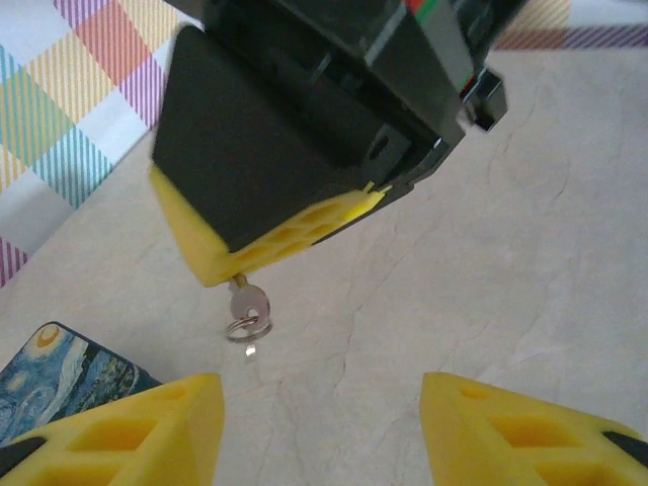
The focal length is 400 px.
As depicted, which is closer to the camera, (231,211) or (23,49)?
(231,211)

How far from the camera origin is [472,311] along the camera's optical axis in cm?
31.2

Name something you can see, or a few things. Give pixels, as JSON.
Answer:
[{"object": "small ring", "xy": [246, 323]}, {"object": "key", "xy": [246, 302]}]

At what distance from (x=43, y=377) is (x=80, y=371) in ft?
0.111

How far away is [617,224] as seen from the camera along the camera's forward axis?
0.320m

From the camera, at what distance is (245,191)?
9.0cm

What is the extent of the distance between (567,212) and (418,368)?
0.189 metres

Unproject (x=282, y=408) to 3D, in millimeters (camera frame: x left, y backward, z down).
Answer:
(27, -309, 128)

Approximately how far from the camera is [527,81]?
1.497 ft

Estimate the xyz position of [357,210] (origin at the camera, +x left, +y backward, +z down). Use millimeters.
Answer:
(-11, -110, -9)

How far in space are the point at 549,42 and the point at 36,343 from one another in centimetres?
68.5

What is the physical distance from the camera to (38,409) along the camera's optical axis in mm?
281

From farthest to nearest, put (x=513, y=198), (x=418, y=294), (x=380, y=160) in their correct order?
(x=513, y=198) > (x=418, y=294) > (x=380, y=160)

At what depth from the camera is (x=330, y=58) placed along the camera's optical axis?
86 millimetres

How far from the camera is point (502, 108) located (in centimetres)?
12.0

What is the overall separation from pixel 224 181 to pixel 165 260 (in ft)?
1.273

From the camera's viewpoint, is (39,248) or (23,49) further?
(39,248)

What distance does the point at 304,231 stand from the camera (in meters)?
0.106
